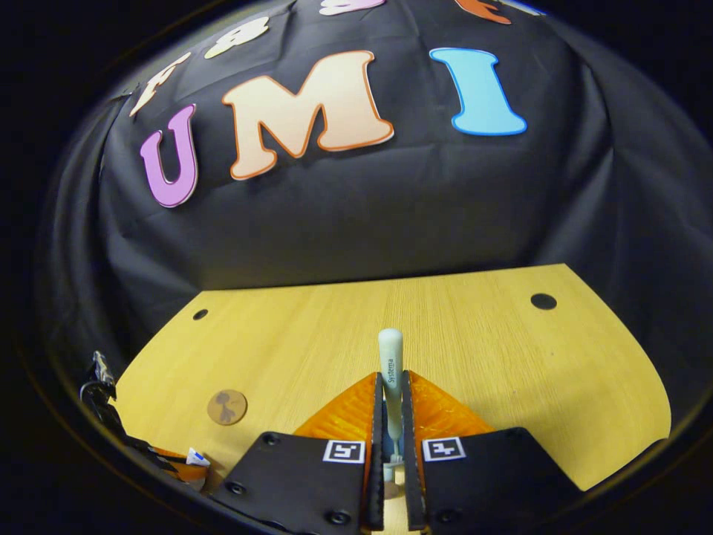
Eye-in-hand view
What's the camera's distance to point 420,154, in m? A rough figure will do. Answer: 0.42 metres
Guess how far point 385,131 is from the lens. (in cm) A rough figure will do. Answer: 41 centimetres
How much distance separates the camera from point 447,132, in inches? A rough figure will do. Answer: 15 inches
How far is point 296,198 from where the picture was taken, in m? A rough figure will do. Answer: 0.51 metres
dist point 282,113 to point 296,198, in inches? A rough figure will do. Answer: 9 inches
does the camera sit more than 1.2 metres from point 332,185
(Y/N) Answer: N
